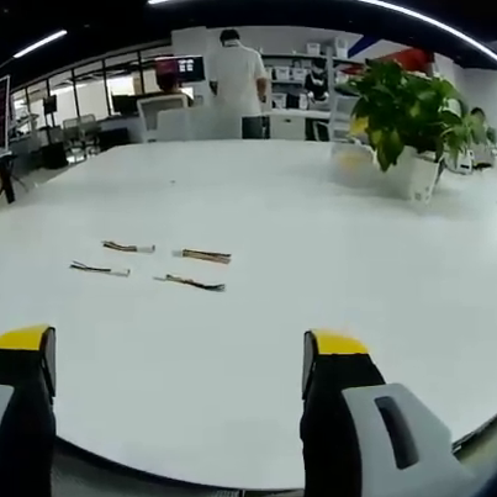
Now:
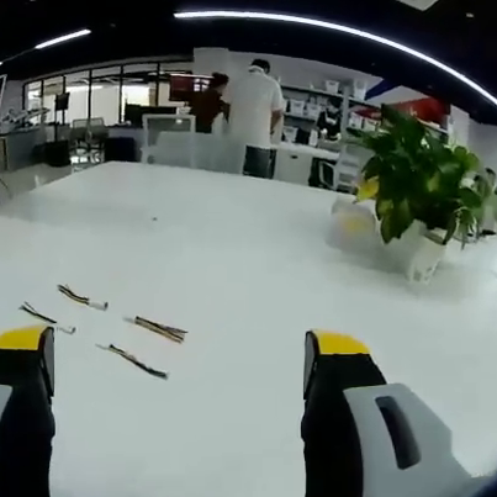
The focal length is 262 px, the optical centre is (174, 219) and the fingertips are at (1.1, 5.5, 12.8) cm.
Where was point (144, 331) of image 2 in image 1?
[195, 260]
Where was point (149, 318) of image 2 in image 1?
[197, 250]
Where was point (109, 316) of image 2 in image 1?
[158, 255]
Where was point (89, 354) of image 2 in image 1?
[146, 287]
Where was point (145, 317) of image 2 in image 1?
[194, 249]
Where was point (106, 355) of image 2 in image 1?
[163, 285]
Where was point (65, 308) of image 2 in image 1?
[115, 258]
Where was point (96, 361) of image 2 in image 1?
[154, 292]
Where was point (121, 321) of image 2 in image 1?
[171, 256]
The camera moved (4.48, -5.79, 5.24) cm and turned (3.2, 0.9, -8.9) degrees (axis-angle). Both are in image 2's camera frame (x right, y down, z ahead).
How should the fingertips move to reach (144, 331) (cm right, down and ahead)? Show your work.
In image 1: (195, 260)
Lens distortion: too large to triangulate
Depth by eye ≈ 30.1 cm
Right of the camera ≈ -3.6 cm
Down from the camera ≈ 13.8 cm
From the fingertips = (right, down, depth) - fingertips = (-3.6, 13.8, 30.1) - (1.1, 5.5, 12.8) = (-4.7, 8.3, 17.3) cm
Would closing now pinch that exact spot? no
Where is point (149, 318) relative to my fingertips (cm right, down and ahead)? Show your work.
In image 1: (197, 250)
Lens distortion: too large to triangulate
Depth by eye ≈ 32.2 cm
Right of the camera ≈ -3.1 cm
Down from the camera ≈ 12.9 cm
From the fingertips = (right, down, depth) - fingertips = (-3.1, 12.9, 32.2) - (1.1, 5.5, 12.8) = (-4.2, 7.4, 19.4) cm
Would closing now pinch that exact spot? no
